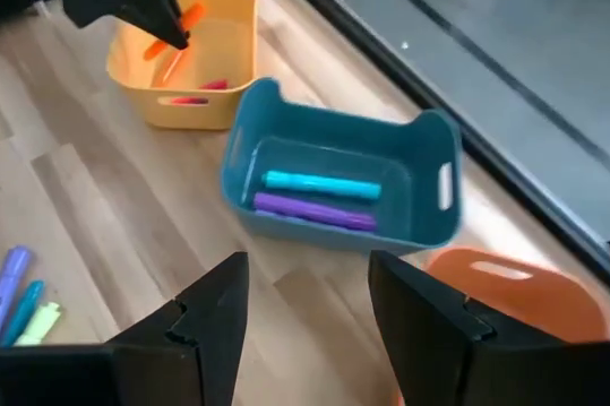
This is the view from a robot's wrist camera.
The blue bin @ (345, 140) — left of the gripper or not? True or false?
false

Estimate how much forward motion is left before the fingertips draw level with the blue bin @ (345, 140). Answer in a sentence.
In the gripper's forward direction, the gap from the tips to the blue bin @ (345, 140) measures 0.302 meters.

